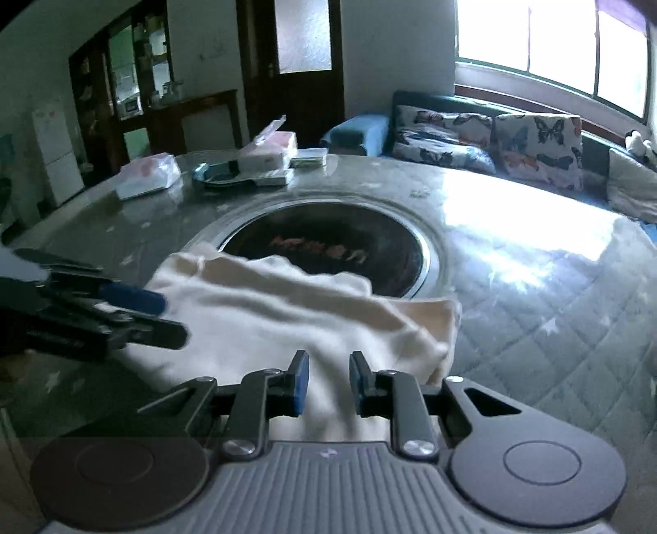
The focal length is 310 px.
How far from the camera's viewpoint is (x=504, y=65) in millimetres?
1804

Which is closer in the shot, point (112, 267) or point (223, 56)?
point (112, 267)

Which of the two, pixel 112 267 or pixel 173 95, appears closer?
pixel 112 267

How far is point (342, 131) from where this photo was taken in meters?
1.34

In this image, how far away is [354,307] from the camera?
0.762 ft

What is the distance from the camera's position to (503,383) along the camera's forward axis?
18.8cm

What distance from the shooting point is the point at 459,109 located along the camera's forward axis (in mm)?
1583

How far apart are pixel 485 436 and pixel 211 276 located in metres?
0.27

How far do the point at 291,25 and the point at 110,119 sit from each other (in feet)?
9.20

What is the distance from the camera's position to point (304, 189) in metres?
0.47

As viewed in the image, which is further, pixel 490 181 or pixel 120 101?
pixel 120 101

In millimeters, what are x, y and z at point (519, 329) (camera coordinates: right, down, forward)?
(165, 39, 225)

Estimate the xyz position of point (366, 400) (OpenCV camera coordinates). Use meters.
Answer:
(0.012, 0.036, 0.090)

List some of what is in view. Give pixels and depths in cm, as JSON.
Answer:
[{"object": "tabletop", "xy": [534, 263], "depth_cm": 29.6}]

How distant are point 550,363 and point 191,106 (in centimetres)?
255.9

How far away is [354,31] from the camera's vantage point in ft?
5.12

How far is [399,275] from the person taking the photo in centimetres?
29.7

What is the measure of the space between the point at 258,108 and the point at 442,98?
5.117 feet
